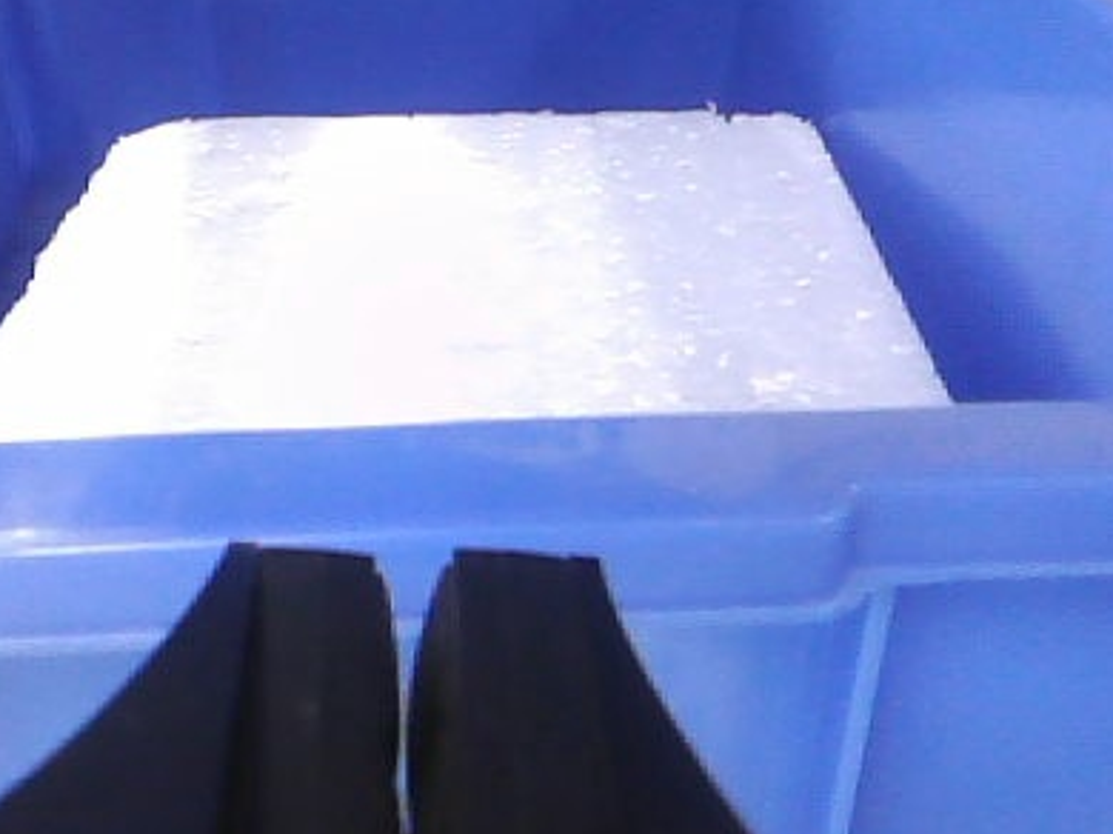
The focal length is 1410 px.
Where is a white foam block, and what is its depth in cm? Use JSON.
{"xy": [258, 272], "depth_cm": 40.8}
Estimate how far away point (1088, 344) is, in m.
0.306
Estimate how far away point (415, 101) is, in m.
0.625
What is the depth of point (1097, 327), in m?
0.303
